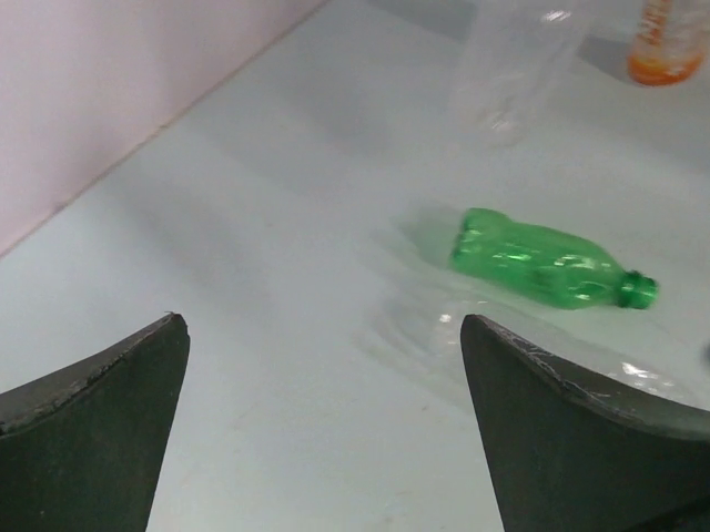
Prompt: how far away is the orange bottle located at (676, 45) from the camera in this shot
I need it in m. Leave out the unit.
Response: 0.463

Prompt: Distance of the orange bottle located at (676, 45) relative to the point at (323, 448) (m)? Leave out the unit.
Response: 0.490

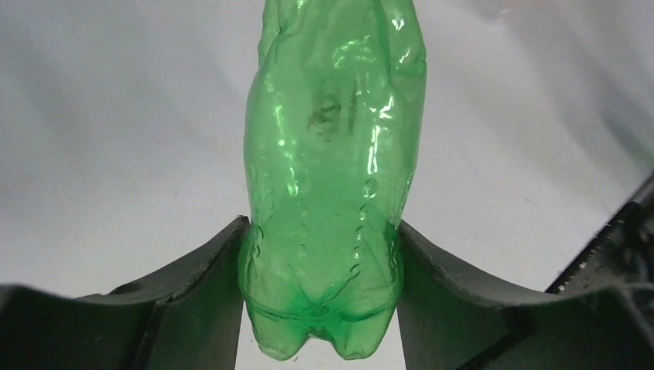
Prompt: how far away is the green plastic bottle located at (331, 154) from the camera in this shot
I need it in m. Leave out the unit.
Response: 0.087

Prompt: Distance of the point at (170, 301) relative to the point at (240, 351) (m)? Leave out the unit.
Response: 0.183

